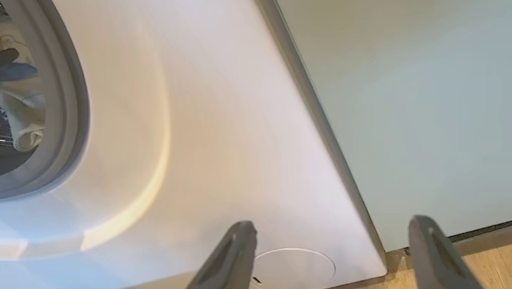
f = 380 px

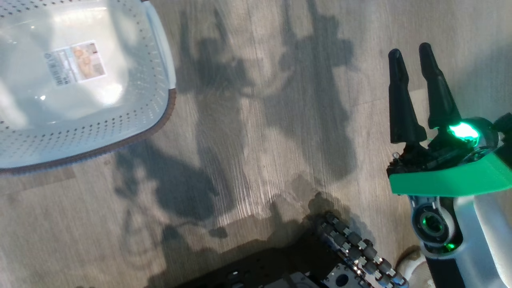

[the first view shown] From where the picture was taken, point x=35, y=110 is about 0.474 m away.
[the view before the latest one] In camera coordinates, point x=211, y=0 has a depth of 0.249 m.
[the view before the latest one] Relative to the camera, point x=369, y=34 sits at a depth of 0.247 m.
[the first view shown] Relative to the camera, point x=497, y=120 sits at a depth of 0.276 m.
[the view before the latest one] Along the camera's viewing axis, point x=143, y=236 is 0.413 m out.
